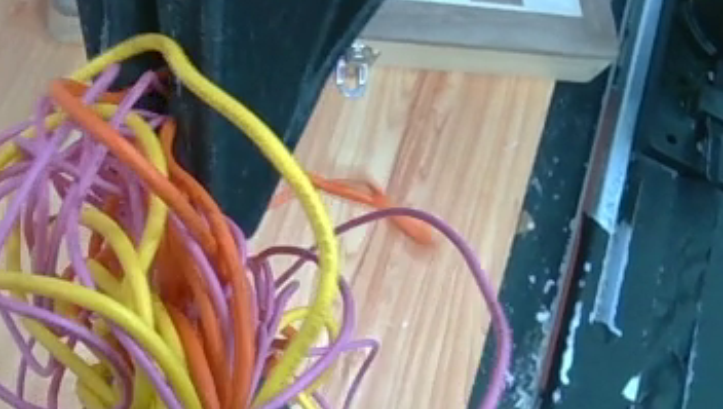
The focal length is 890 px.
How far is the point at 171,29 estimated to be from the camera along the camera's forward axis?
0.112 metres

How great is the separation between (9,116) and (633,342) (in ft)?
1.029

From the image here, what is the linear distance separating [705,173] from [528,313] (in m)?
0.134

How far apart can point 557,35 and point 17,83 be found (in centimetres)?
27.2

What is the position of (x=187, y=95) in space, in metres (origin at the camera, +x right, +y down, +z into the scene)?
(-0.023, -0.014, 0.115)

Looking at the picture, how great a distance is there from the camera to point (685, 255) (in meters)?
0.486

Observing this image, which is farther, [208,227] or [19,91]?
[19,91]

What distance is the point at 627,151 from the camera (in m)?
0.504

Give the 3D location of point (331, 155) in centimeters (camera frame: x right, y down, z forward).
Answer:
(-1.6, -2.3, 43.3)

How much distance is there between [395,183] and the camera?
1.448 feet

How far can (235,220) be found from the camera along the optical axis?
0.405ft

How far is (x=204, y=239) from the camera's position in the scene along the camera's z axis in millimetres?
115

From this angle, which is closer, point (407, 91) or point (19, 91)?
point (19, 91)

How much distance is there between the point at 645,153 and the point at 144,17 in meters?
0.428

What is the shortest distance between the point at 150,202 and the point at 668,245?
1.363ft

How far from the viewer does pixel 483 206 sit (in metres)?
0.456

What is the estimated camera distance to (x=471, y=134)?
1.543 ft

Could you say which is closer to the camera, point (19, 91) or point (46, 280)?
point (46, 280)

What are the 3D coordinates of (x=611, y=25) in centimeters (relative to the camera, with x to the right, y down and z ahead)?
(12.6, -9.2, 50.2)

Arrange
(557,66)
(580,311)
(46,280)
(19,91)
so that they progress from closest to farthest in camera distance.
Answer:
(46,280)
(19,91)
(580,311)
(557,66)

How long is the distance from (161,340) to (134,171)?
22mm

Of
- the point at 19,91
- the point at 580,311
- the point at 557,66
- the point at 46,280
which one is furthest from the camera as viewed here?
the point at 557,66

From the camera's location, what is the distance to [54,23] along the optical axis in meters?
0.396
